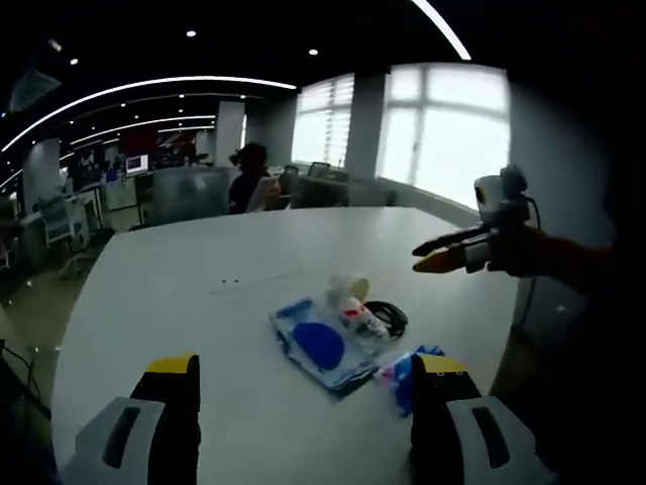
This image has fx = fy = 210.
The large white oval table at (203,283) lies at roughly 516 mm from the camera.
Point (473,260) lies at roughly 188 mm from the camera.
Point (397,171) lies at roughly 2745 mm from the camera.
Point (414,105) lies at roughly 2208 mm from the camera.
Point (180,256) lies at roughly 624 mm from the camera.
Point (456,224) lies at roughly 2139 mm from the camera.
